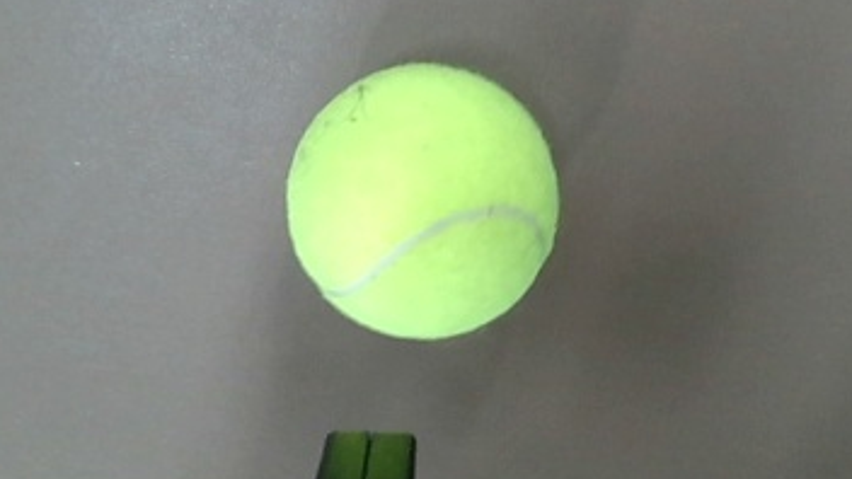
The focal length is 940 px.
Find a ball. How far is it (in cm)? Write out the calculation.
Location: (424, 202)
Edge pixels: (422, 64), (422, 339)
Size in the image = 339 - 64 = 275 px
True size: about 5.6 cm
Distance from the camera = focal length * true size / size in the image = 940 * 5.6 / 275 = 19.1 cm
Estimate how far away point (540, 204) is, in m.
0.191
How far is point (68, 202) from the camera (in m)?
0.232
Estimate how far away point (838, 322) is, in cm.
24.9
